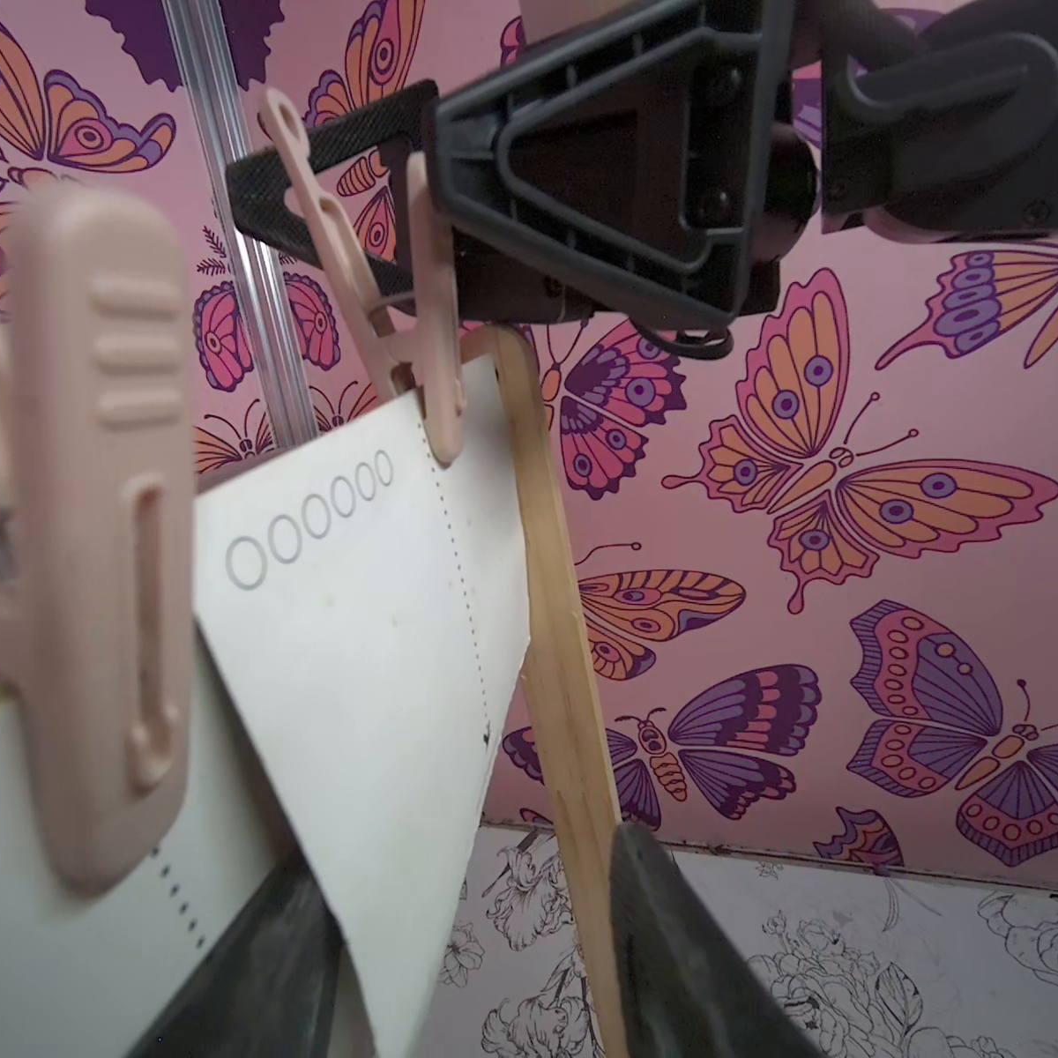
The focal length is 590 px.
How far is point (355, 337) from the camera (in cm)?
14.3
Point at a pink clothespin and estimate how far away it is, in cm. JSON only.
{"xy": [423, 346], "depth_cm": 13.4}
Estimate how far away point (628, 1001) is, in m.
0.085
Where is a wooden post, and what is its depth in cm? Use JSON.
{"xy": [558, 685], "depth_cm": 22.2}
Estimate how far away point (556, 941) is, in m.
0.508
